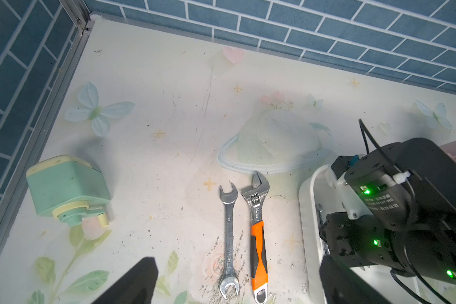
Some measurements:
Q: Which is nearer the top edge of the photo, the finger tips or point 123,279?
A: The finger tips are closer to the top edge than point 123,279.
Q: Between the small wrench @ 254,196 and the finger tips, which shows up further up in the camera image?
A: The small wrench @ 254,196 is further up in the camera image.
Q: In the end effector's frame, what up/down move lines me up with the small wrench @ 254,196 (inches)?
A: Go 4.7 inches down.
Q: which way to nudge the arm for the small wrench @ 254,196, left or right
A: The answer is right.
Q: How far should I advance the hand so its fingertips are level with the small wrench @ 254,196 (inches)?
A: Approx. 7.8 inches.
